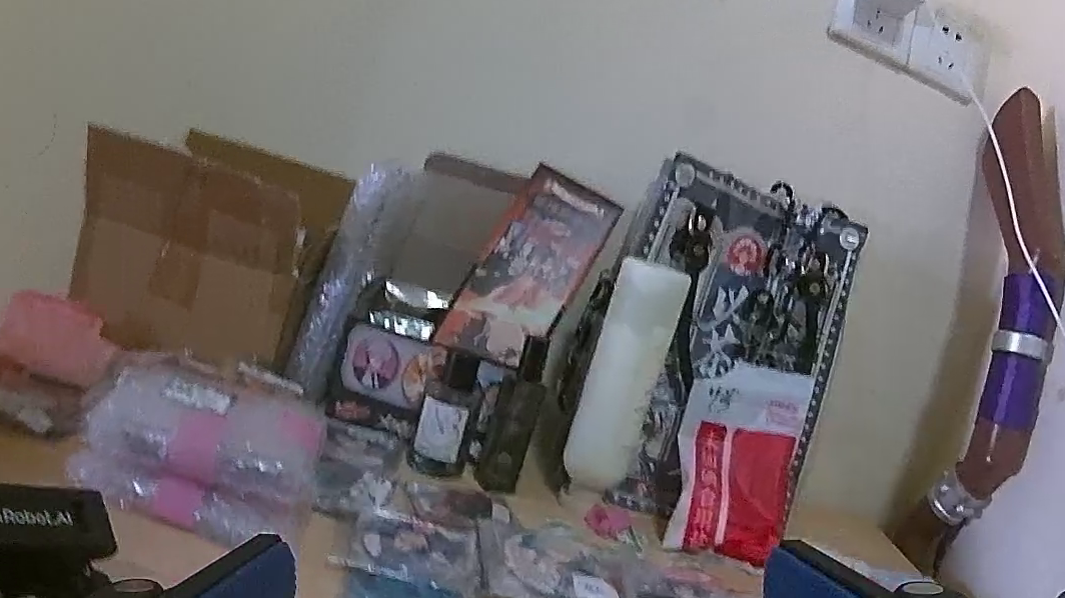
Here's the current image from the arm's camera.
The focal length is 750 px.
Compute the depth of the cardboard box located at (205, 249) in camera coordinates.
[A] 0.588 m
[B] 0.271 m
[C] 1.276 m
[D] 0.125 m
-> [A] 0.588 m
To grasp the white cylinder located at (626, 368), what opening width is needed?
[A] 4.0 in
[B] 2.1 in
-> [B] 2.1 in
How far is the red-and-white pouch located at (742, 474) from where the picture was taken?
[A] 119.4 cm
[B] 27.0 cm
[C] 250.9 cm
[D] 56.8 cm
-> [D] 56.8 cm
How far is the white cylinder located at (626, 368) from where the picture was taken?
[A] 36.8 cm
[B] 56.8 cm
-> [B] 56.8 cm
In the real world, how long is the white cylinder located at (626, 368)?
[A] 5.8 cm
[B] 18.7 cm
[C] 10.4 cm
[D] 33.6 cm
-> [B] 18.7 cm
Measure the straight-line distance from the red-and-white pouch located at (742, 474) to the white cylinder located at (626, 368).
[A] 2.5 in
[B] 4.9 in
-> [B] 4.9 in
